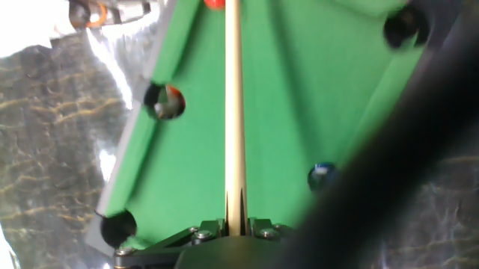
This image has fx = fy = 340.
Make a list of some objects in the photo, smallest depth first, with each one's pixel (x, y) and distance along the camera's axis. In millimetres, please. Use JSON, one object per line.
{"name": "green mini pool table", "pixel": [321, 76], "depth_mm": 307}
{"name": "dark blue billiard ball", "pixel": [319, 177], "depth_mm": 323}

